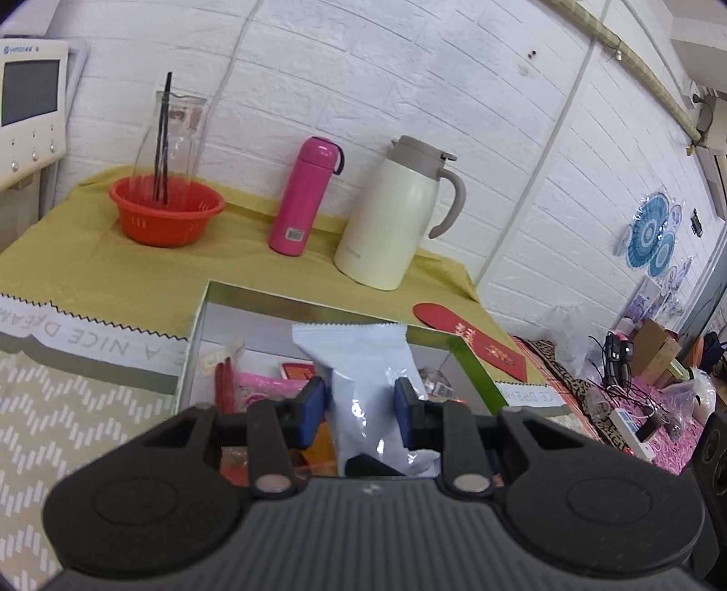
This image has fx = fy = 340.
The camera sees the spot at column 161, row 365 at a depth of 24.9 cm.
In the depth comparison of the spot at column 259, row 268 and the spot at column 660, row 288, the closer one is the spot at column 259, row 268.
The camera's distance to the spot at column 116, row 189 comes out to 35.6 cm.
Judging by eye, the spot at column 389, row 131 is 56.5 cm from the camera.
The spot at column 422, row 37 has a depth from the camera of 47.3 cm.
The depth of the spot at column 512, row 353 is 58.0 cm.
The direct distance between the spot at column 389, row 131 and the spot at column 422, row 37 works out to 20.1 cm.
